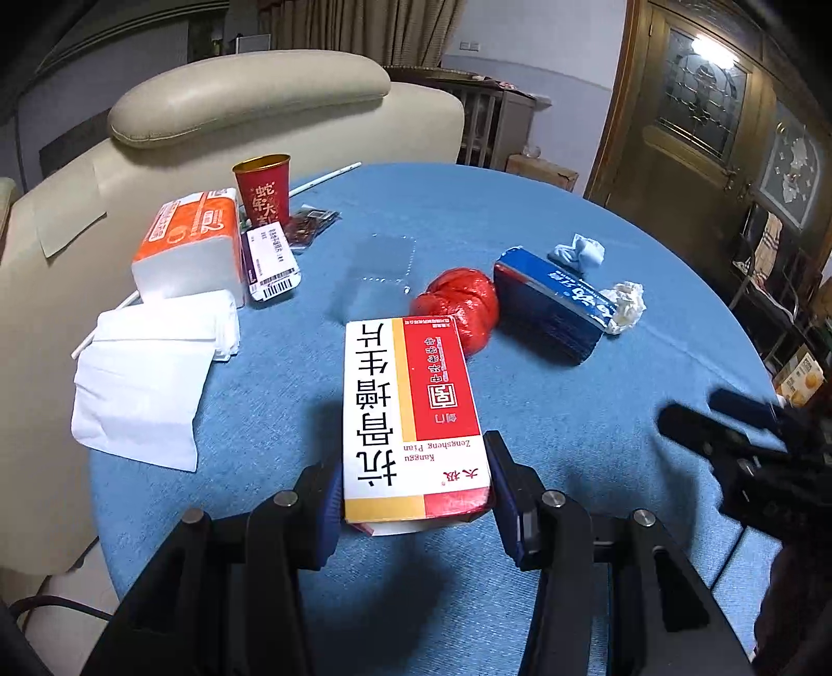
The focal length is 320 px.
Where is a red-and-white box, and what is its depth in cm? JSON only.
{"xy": [414, 451], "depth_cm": 9.9}
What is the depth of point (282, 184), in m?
0.300
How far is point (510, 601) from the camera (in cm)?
11.7
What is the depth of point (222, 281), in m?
0.212
